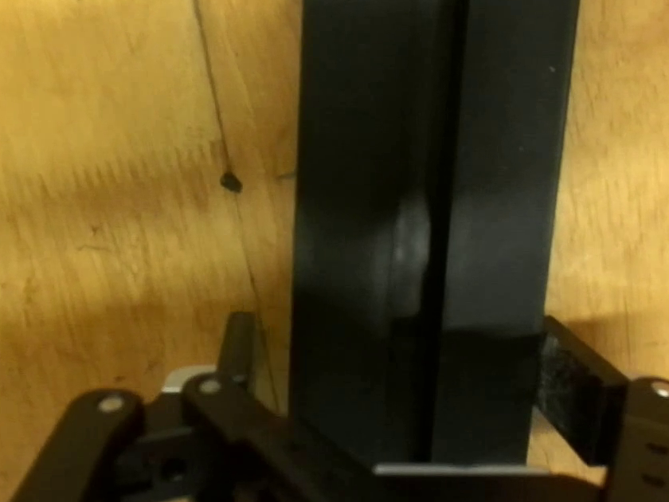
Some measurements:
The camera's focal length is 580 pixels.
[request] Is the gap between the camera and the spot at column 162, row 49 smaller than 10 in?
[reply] yes
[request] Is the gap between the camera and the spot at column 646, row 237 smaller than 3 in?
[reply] no
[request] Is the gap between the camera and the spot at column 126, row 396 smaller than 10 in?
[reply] yes
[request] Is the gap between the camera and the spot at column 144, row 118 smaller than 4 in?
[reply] no
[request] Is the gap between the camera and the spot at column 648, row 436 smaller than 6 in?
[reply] yes
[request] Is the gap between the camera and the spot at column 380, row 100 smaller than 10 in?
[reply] yes
